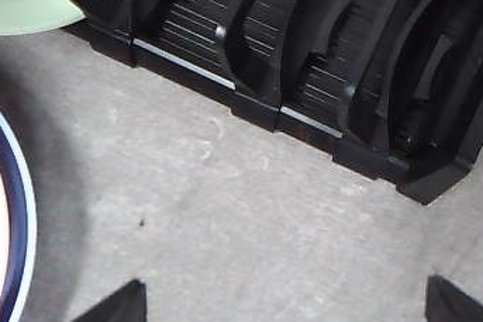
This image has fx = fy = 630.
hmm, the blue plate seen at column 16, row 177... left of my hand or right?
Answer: left
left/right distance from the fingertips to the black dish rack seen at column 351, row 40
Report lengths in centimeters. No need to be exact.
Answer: 3 to the right
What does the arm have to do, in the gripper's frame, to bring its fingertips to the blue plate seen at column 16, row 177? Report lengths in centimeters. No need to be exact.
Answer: 12 to the left, then 4 down, then 16 forward
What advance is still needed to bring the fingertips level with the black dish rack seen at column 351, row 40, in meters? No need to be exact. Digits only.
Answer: 0.21
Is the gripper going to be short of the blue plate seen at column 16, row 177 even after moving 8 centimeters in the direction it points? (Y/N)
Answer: Y
